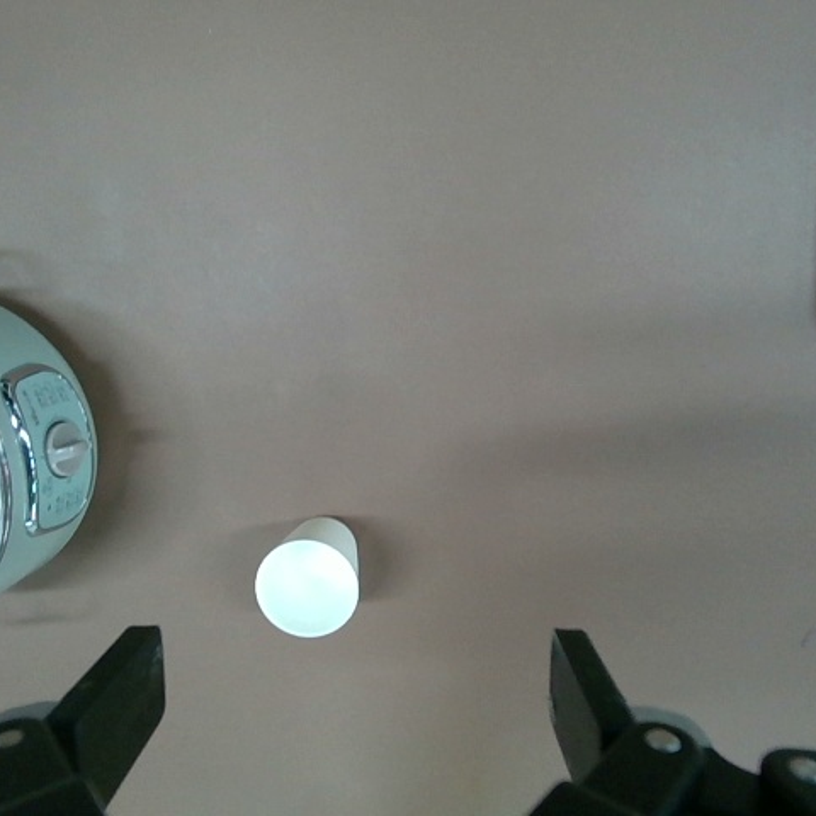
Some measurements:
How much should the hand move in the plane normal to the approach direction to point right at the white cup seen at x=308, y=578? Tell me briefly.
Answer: The gripper should go 5.6 centimeters left and 8.6 centimeters down.
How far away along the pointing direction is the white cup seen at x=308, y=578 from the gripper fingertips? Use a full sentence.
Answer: The fingertips would draw level with the white cup seen at x=308, y=578 after a forward move of 31.3 centimeters.
